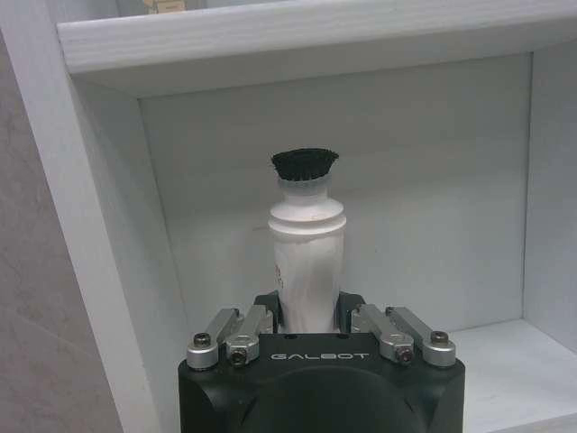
Of the spot at pixel (530, 106) and the overhead shelf at (306, 41), the more distant from the viewpoint is the spot at pixel (530, 106).
The range from the camera to the shelf floor at (506, 355) is 0.25 m.
In this image, the depth of the spot at pixel (498, 220) is roughly 0.27 m.
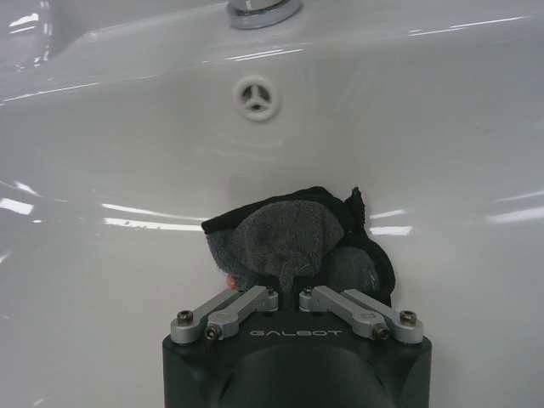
The range from the camera to the spot at pixel (496, 119) is 0.18 m.
In this image, the depth of the spot at pixel (150, 361) is roughly 0.22 m.
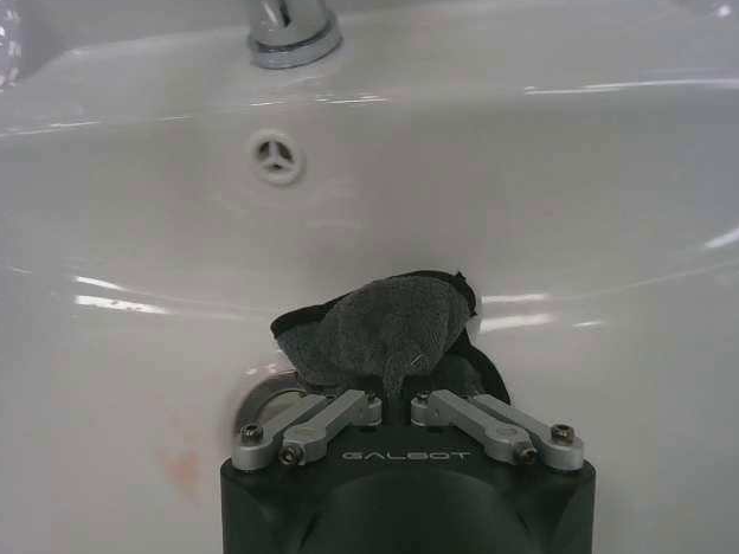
The range from the camera to the drain at (269, 401) is 0.25 m.
In this image, the depth of the spot at pixel (394, 175) is roughly 0.22 m.
